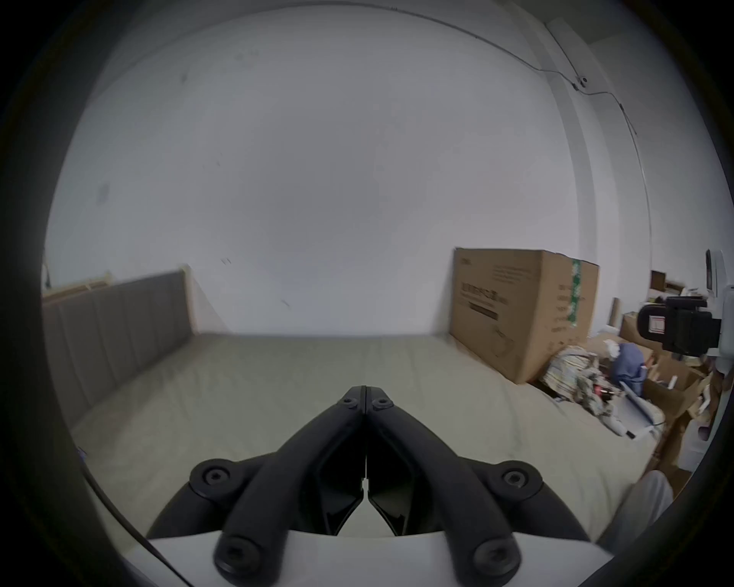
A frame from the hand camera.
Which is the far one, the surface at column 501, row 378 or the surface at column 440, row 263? The surface at column 440, row 263.
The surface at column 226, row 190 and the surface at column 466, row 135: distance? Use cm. 143.3 centimeters.
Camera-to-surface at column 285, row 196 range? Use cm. 96.8 centimeters.
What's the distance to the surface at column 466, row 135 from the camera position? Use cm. 101.6 centimeters.
